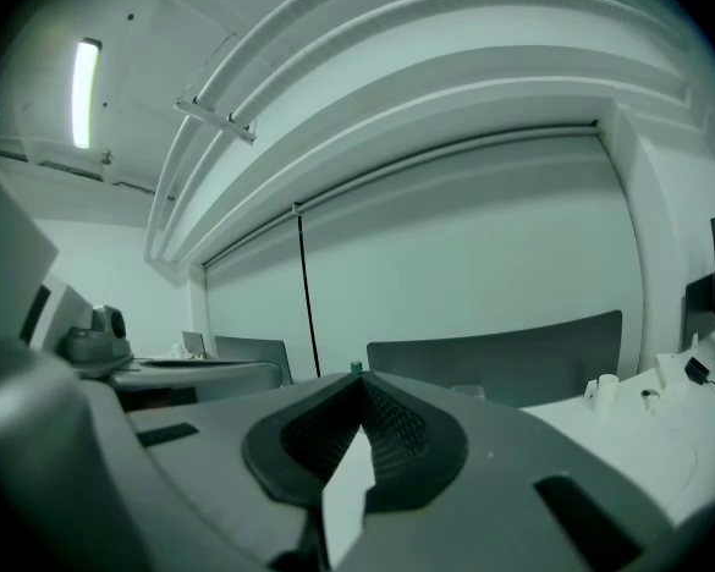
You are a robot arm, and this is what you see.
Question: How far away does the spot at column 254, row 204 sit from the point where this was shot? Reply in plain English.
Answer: Looks like 1.036 m.

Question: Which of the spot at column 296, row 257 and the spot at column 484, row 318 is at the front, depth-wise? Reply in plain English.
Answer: The nearer one is the spot at column 484, row 318.

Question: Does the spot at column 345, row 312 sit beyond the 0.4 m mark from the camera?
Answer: yes

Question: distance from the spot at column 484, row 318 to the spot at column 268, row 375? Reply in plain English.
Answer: Roughly 0.773 m in a straight line.

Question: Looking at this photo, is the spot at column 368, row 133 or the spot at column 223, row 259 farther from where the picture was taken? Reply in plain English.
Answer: The spot at column 223, row 259, by depth.

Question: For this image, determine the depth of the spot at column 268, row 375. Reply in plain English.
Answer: 0.124 m or so.

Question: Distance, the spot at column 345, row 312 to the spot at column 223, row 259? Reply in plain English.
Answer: I get 1.571 m.

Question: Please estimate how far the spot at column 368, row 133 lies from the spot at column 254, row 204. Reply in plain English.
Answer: roughly 0.808 m

